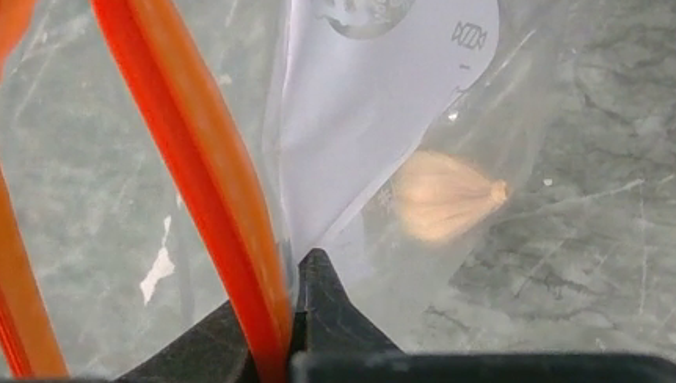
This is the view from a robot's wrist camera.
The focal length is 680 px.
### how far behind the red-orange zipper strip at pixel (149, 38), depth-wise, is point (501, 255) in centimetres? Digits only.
29.7

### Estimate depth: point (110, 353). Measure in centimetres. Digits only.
44.1

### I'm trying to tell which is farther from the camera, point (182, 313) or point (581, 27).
point (182, 313)

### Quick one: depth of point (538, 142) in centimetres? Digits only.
36.7

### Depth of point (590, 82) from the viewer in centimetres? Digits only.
36.1

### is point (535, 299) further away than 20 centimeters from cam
yes

